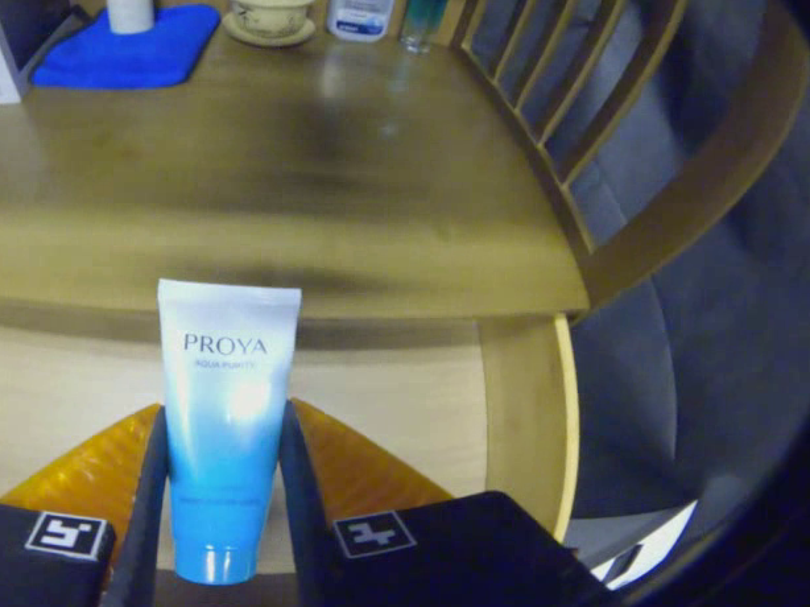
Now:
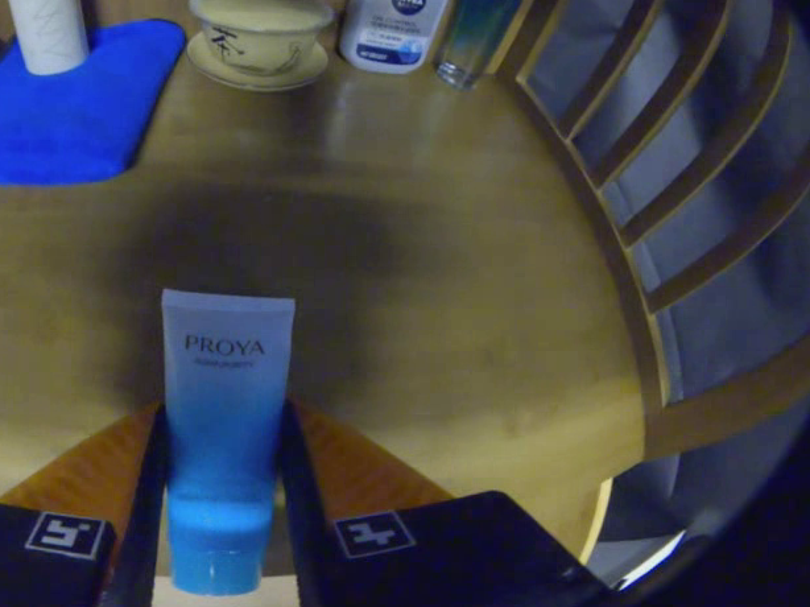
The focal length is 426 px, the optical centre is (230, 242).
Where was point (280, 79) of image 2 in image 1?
[282, 39]
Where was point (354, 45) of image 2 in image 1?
[334, 21]
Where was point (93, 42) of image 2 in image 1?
[157, 17]
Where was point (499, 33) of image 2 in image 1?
[438, 11]
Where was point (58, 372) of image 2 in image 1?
[139, 177]
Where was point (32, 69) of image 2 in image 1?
[115, 30]
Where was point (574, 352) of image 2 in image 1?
[492, 200]
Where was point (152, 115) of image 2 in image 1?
[200, 61]
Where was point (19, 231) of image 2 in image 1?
[115, 114]
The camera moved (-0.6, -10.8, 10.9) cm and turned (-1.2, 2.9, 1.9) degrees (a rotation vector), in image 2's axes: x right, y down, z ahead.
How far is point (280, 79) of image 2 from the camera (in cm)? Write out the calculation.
Match in image 1: (282, 39)
Lens distortion: too large to triangulate
Estimated depth ≈ 23.2 cm
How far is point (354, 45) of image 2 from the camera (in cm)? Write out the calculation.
Match in image 1: (334, 21)
Lens distortion: too large to triangulate
Estimated depth ≈ 24.3 cm
